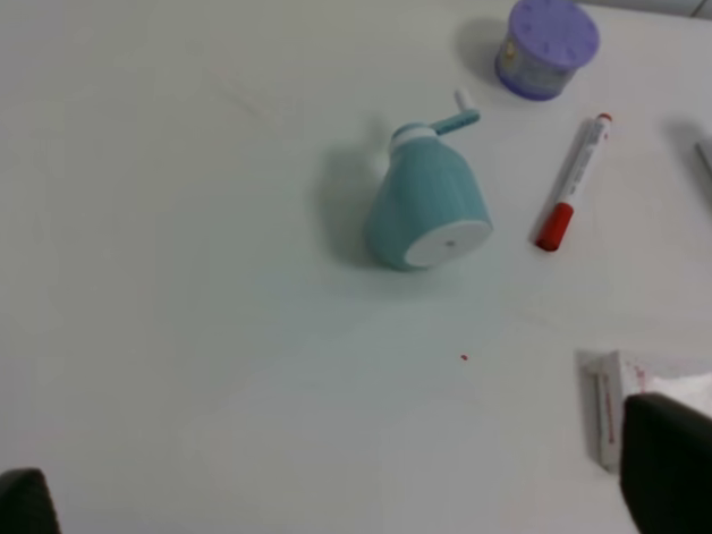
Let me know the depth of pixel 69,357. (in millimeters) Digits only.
394

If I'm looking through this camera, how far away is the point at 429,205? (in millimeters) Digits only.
391

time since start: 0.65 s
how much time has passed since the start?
it's been 0.65 s since the start.

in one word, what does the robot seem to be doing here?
reaching

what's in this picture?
a pale tabletop with a teal pump-style bottle lying on its side, a purple-lidded container, a red and white marker and a white box near the edge, with dark gripper tips in the bottom corners.

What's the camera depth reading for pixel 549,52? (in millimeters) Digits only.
524

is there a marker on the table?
yes, there is

